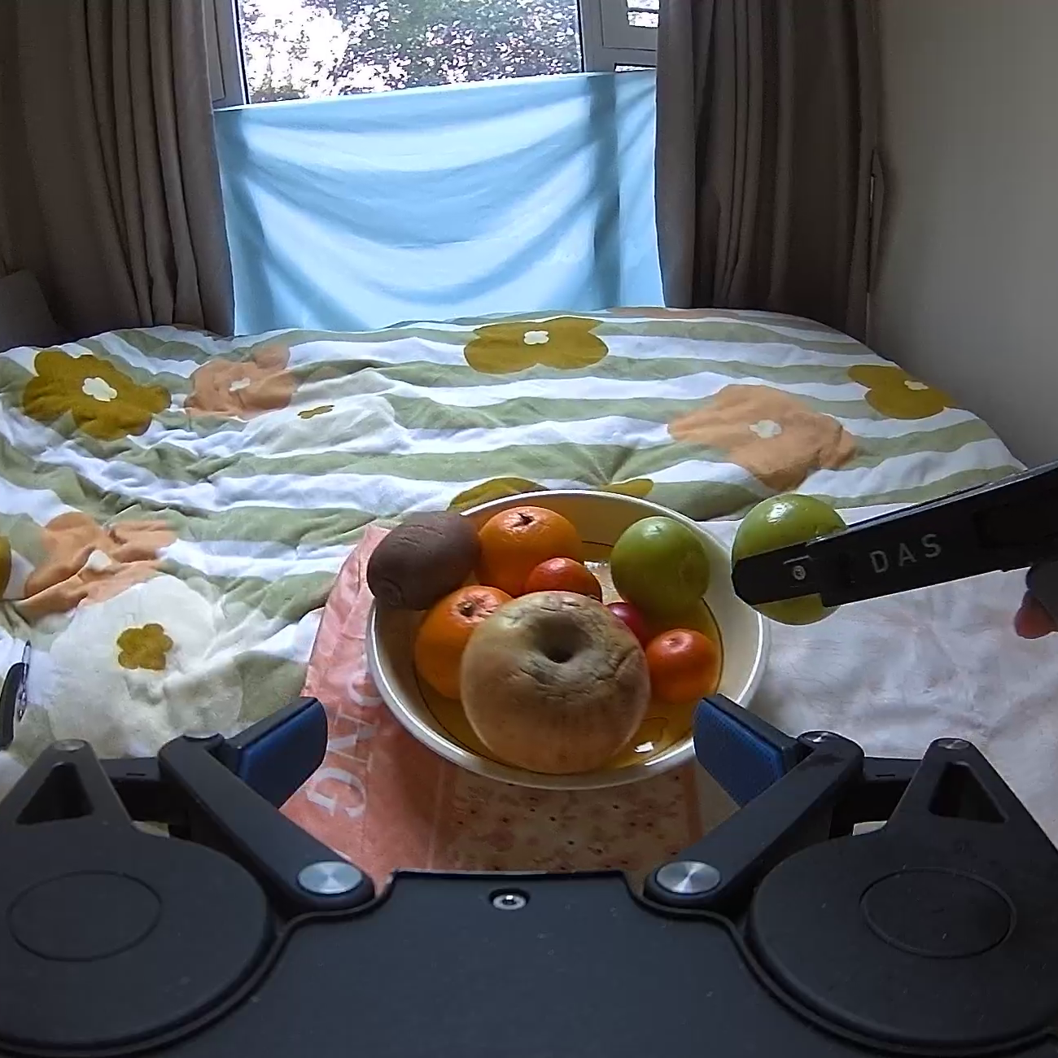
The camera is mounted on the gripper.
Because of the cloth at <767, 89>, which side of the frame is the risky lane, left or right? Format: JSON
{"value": "right"}
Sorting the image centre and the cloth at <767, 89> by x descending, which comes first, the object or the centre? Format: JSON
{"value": "the object"}
